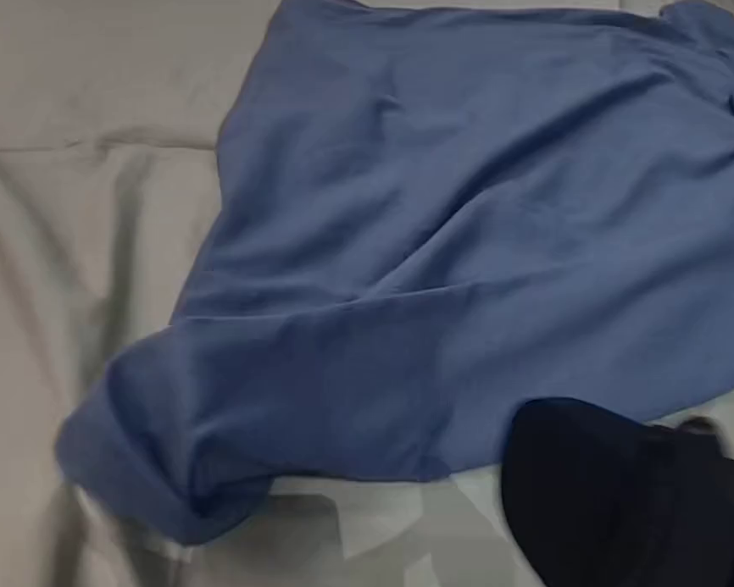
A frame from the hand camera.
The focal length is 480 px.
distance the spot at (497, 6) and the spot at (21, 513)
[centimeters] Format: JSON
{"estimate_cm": 65.9}
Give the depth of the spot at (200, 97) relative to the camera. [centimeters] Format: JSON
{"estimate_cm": 35.0}
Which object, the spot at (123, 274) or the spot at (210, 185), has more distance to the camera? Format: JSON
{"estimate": "spot at (210, 185)"}
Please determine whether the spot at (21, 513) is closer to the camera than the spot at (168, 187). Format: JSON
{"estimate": true}
